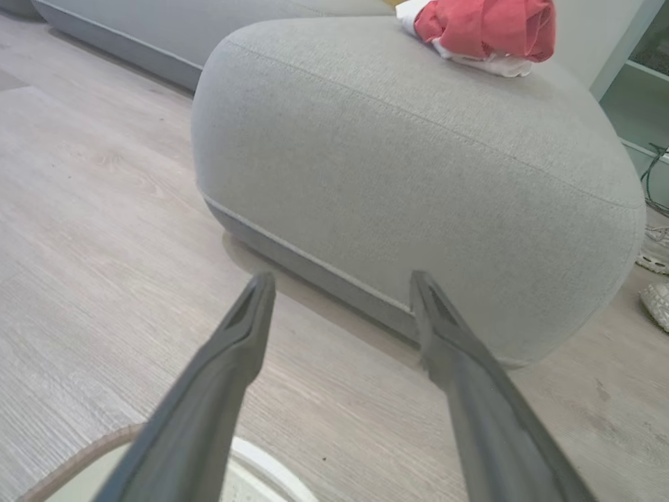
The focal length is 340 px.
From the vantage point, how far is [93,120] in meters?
0.853

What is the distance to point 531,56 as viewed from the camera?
382 mm

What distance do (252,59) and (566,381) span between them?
28.26 inches

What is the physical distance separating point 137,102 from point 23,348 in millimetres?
787

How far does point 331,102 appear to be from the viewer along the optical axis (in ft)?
1.265

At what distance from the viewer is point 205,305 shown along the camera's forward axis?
1.774 feet

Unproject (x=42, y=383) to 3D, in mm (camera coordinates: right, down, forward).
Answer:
(-349, 158, 412)

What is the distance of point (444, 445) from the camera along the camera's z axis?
0.460 meters

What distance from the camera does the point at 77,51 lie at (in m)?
1.146

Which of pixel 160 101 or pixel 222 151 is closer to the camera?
pixel 222 151

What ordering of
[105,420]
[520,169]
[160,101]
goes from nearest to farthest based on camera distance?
[520,169] → [105,420] → [160,101]

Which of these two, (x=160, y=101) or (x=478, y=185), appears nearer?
(x=478, y=185)

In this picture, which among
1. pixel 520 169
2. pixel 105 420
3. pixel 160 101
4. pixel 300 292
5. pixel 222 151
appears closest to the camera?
pixel 520 169

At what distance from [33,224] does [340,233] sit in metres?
0.531

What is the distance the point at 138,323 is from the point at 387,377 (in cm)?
37.0

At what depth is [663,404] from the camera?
585 millimetres

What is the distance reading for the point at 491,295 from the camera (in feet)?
1.269

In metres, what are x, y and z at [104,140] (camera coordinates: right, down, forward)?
(-0.540, -0.260, 0.802)

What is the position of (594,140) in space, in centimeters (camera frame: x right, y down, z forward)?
(28.7, -12.2, 35.0)

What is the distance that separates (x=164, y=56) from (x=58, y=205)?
2.068 feet

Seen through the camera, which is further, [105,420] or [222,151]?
[222,151]

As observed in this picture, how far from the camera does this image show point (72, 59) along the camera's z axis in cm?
108.9

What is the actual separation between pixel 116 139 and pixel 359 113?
2.325 ft
